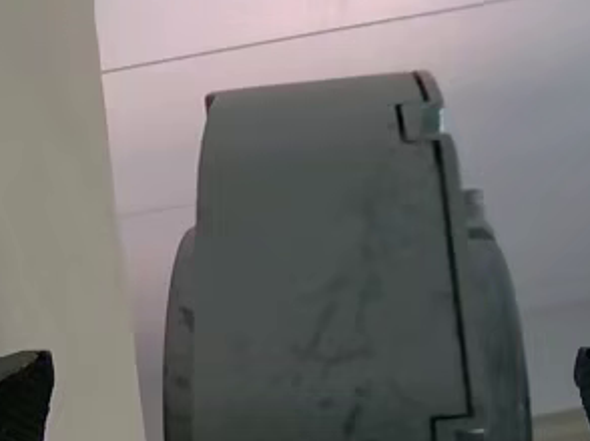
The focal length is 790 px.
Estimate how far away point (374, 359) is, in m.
0.09
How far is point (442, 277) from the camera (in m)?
0.09
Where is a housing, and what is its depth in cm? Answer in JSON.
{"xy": [338, 423], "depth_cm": 8.4}
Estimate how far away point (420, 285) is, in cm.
9.0
